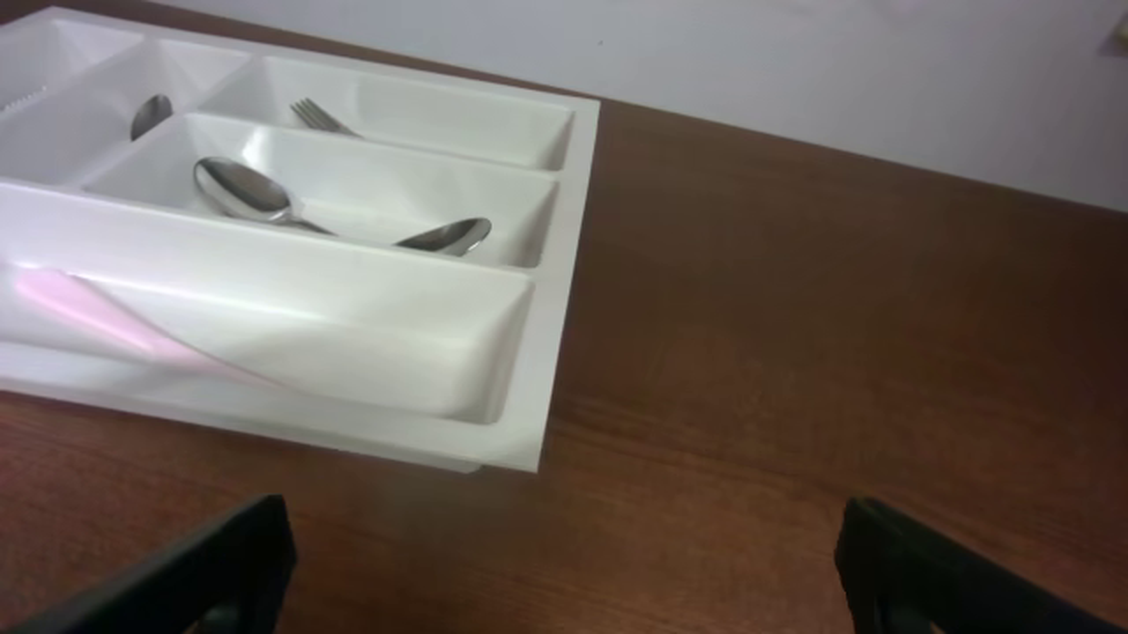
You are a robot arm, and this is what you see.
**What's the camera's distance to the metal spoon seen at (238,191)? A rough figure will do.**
~14 inches

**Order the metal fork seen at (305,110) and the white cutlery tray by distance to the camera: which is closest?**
the white cutlery tray

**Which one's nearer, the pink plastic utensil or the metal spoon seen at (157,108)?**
the pink plastic utensil

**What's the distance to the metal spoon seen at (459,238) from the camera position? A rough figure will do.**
~14 inches

